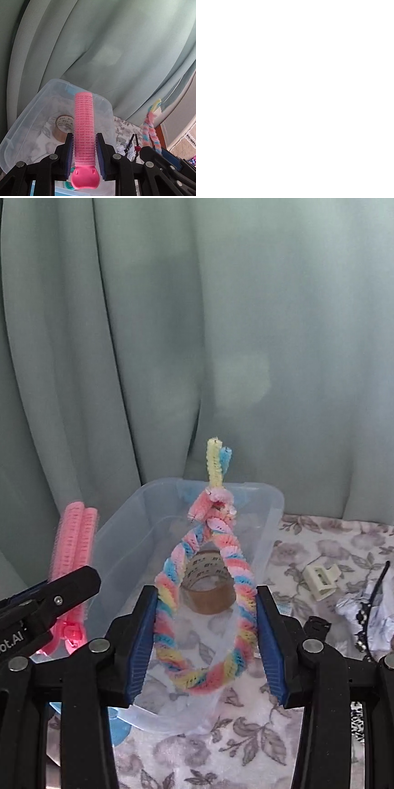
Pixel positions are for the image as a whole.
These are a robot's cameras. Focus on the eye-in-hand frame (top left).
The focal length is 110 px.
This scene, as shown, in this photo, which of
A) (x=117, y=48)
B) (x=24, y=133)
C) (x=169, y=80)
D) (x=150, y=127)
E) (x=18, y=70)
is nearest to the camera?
(x=150, y=127)

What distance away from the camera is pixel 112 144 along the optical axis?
0.22 metres

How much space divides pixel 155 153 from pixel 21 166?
135 mm

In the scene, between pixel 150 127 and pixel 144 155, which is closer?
pixel 144 155

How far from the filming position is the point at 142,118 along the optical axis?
23.56 inches

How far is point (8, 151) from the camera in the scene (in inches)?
4.37

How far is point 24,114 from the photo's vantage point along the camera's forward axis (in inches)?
6.81

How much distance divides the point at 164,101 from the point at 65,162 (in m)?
0.58

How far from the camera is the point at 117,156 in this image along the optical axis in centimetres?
7.7

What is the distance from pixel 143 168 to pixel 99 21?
41.9 cm

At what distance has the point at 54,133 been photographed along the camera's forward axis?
0.34 meters

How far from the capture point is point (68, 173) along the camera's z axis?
6.2 centimetres

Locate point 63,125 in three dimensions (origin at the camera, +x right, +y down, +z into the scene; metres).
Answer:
(-0.125, 0.102, 0.378)

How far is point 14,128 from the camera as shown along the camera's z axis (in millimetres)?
141

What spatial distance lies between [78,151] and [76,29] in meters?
0.35

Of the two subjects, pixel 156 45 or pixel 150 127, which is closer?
pixel 150 127

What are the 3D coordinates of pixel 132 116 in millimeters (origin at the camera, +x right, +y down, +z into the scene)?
(194, 102, 585)
